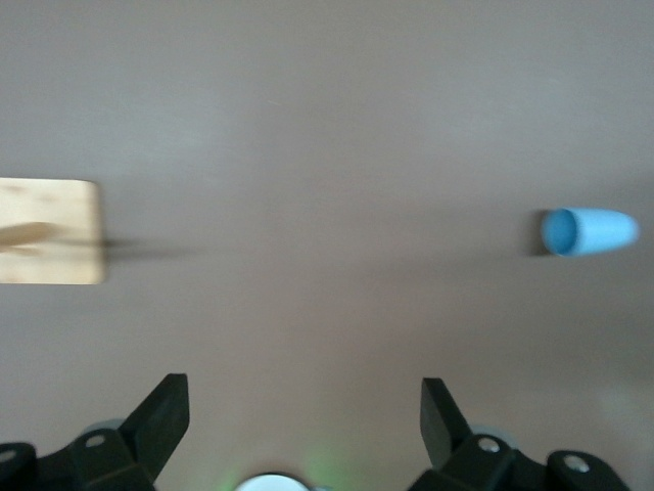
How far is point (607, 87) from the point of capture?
0.62 m

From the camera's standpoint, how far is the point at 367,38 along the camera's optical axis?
1.900ft

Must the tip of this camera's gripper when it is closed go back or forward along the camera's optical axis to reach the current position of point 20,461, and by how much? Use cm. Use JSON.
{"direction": "back", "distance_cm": 6.6}

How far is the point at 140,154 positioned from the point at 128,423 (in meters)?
0.56

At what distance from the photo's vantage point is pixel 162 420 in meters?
0.13

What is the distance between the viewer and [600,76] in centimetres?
61.2

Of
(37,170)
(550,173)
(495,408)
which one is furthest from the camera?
(495,408)

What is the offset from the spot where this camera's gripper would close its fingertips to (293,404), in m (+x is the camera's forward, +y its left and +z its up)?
(0.521, 0.053, -0.206)

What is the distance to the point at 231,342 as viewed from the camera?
65.6 centimetres

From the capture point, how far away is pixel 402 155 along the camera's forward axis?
2.020ft

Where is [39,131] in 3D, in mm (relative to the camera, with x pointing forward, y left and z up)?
(573, 425, 173)

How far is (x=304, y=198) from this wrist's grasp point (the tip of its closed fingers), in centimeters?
47.7

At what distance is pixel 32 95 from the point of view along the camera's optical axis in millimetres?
563

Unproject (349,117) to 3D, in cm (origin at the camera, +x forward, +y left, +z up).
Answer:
(59.9, -3.0, 20.1)

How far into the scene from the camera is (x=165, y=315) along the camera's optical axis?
0.64 meters

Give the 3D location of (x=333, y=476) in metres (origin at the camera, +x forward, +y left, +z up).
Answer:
(0.719, -0.006, -0.413)

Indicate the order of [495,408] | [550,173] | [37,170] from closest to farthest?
[37,170]
[550,173]
[495,408]

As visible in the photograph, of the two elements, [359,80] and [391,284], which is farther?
[391,284]

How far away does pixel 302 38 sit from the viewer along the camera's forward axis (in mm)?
573

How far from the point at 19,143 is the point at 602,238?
877 millimetres

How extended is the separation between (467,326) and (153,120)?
600 mm

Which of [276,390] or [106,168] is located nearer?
[106,168]

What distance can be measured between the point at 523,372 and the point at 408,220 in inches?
13.92

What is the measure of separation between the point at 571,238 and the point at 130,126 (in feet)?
2.31

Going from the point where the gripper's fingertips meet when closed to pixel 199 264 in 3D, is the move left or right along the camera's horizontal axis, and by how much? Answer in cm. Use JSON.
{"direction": "left", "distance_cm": 19.6}

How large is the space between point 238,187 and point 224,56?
0.619 feet
